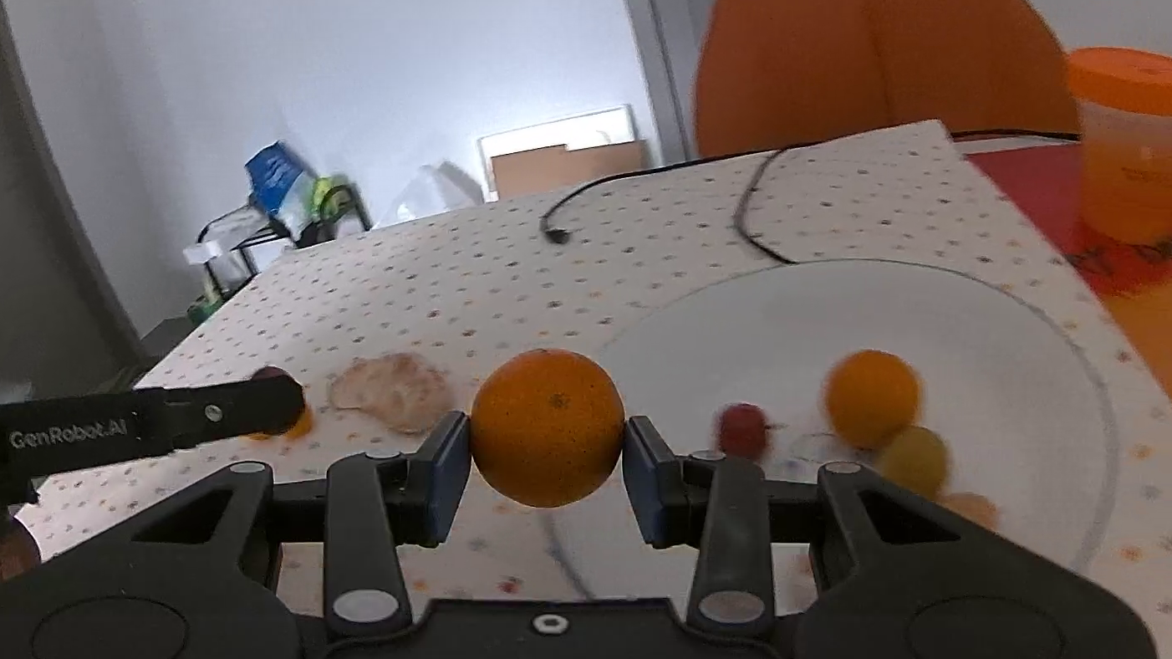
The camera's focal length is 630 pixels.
(1) Is the yellowish fruit near (914, 459) less or more of a hazard to an arm working on the left side of the view than to one on the right?
Solution: Less.
(2) Looking from the camera, on which side of the small red fruit near (742, 428) would you fail to find the large orange near (547, 426), right or left?
Solution: Right.
(3) If the arm picks up objects in order from the left of the image to the right, which does it grab first, the yellowish fruit near (914, 459) or the large orange near (547, 426)?
Solution: The large orange.
(4) If I add a logo on one half, which half makes it overlap the part of the white plate near (993, 328), right or left?
Solution: Right.
(5) With +z pointing forward from the camera, does the small red fruit near (742, 428) have the lesser z coordinate compared with the large orange near (547, 426)?
Solution: No.
